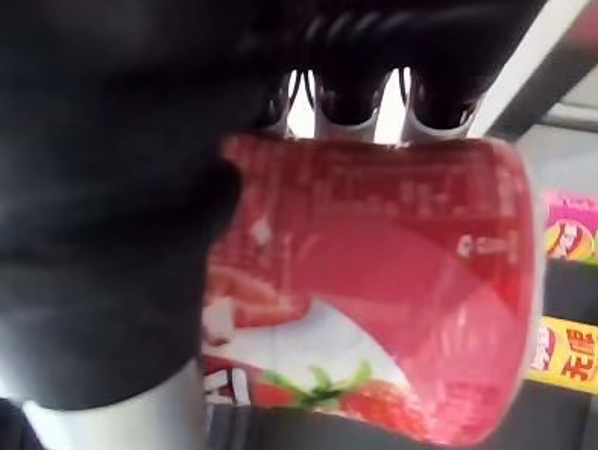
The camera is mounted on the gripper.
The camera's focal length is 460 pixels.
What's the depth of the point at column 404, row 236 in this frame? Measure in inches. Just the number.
4
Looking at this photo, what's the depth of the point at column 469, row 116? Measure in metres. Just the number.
0.12
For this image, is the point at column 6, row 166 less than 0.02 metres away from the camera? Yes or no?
No
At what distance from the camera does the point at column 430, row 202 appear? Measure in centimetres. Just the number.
9
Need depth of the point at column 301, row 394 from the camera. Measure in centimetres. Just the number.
9
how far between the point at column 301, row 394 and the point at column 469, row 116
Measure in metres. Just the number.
0.08
